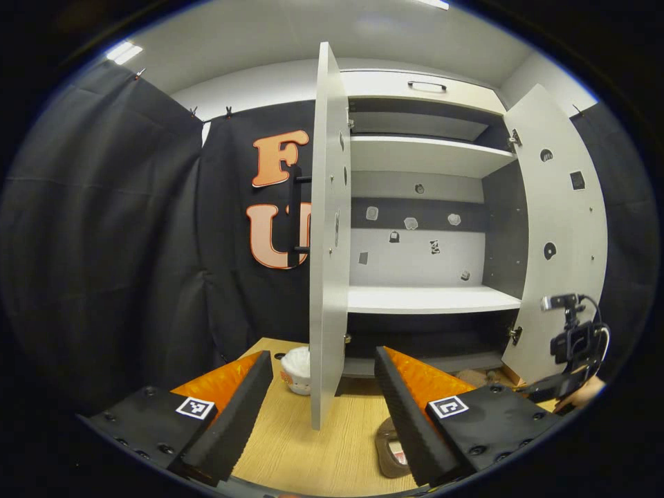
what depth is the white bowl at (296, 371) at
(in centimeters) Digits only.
48.7
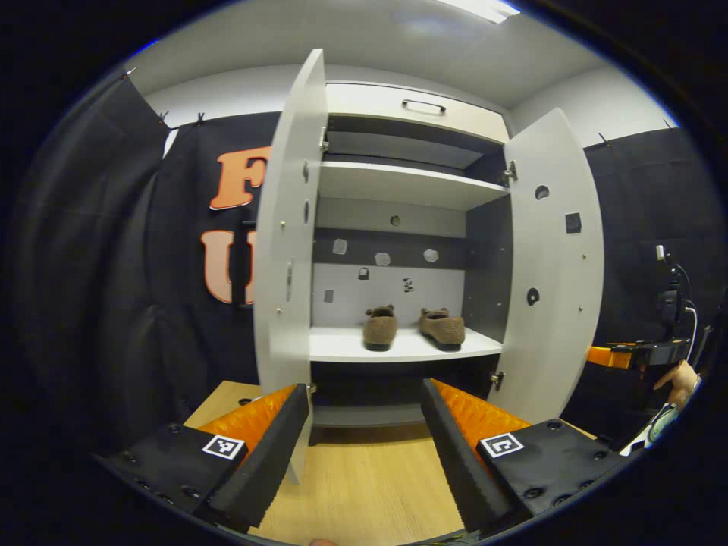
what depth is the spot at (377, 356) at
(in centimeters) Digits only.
50.9
